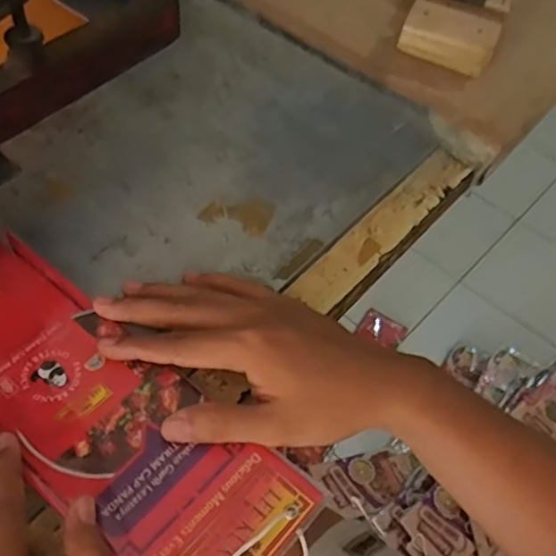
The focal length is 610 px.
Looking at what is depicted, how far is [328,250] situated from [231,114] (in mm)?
156

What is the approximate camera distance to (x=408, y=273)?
1672 mm

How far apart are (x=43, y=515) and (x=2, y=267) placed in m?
0.174

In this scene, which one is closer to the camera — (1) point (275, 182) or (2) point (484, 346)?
(1) point (275, 182)

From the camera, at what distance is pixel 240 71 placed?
558mm

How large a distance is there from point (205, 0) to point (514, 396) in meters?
1.064

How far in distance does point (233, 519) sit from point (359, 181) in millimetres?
281

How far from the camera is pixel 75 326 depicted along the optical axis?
0.377m

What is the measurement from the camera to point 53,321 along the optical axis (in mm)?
378

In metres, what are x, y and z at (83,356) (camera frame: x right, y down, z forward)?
(-0.120, 0.048, 0.365)

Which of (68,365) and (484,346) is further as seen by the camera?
(484,346)

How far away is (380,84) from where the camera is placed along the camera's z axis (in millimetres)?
567

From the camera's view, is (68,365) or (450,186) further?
(450,186)

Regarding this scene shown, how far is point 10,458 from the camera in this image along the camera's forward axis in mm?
309

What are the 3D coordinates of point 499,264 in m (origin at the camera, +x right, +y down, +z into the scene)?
(0.667, -0.035, 1.920)

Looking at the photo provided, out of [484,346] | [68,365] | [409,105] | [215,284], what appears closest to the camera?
[68,365]

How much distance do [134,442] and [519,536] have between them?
0.239 meters

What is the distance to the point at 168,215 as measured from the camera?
446 mm

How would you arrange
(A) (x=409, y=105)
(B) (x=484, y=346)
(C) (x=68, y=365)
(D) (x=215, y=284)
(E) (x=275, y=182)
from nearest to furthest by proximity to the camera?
(C) (x=68, y=365), (D) (x=215, y=284), (E) (x=275, y=182), (A) (x=409, y=105), (B) (x=484, y=346)

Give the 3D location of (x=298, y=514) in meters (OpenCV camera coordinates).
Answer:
(0.011, 0.128, 0.318)

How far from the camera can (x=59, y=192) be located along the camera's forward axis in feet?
1.461

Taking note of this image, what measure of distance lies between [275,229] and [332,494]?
852mm

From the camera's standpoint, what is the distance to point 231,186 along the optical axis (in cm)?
46.8
